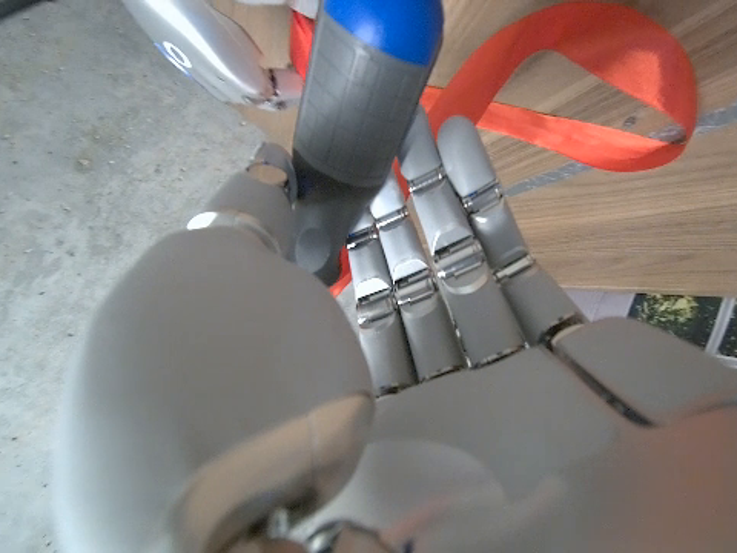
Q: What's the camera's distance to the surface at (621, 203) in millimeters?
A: 369 millimetres
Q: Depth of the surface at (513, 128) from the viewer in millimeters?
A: 365 millimetres
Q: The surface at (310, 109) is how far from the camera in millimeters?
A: 96 millimetres
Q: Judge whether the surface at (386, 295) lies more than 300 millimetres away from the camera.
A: no
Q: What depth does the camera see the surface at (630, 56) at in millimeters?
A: 237 millimetres
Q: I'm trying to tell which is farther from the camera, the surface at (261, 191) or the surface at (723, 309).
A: the surface at (723, 309)
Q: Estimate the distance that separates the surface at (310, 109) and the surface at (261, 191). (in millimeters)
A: 26 millimetres
